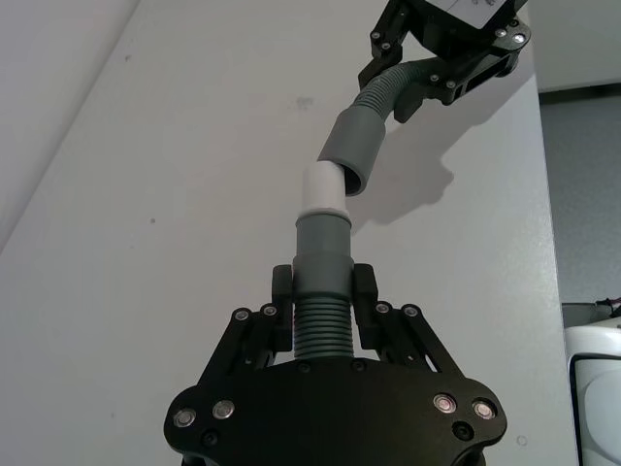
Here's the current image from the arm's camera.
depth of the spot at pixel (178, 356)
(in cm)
26.7 centimetres
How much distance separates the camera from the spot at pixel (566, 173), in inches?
37.0 inches
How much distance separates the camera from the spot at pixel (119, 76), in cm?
43.2 centimetres
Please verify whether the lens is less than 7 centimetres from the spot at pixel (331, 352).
No
